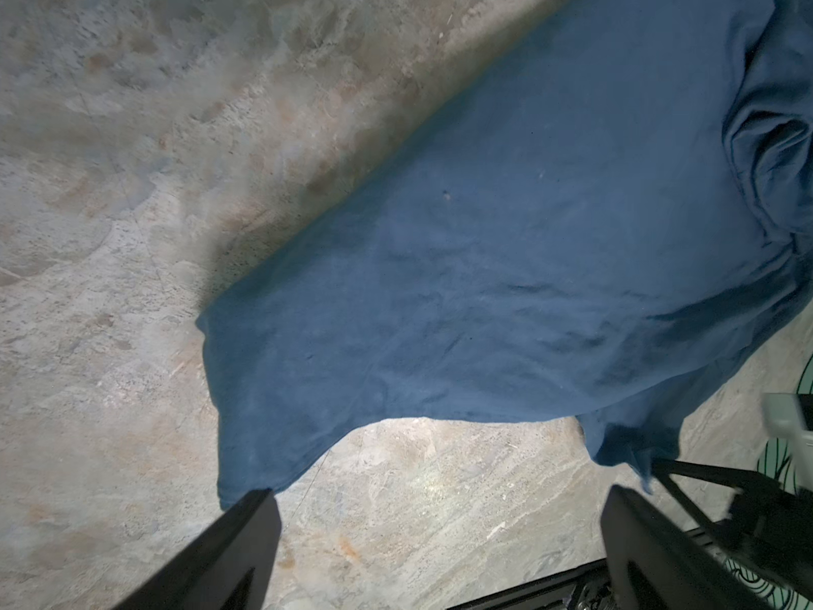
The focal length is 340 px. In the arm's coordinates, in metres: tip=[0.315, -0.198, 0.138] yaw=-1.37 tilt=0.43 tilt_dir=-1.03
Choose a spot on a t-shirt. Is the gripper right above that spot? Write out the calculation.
T-shirt: pixel (511, 252)
Spot straight below the gripper: (359, 339)
Offset right in the picture ≈ 0.100 m
Offset up in the picture ≈ 0.039 m
Picture right, in the arm's axes = (cos(yaw), sin(yaw)) = (cos(-1.37), sin(-1.37)) = (0.199, -0.980)
Picture up, in the arm's axes = (-sin(yaw), cos(yaw)) = (0.980, 0.199)
Move = offset right * picture right + offset up * picture up = 0.100 * (0.199, -0.980) + 0.039 * (0.980, 0.199) = (0.058, -0.090) m
Goal = tip + move = (0.315, -0.198) + (0.058, -0.090) = (0.373, -0.288) m
Distance to move = sqrt(0.058^2 + (-0.090)^2) = 0.107 m
Lined up (within 0.02 m)? 0.107 >= 0.02, so no
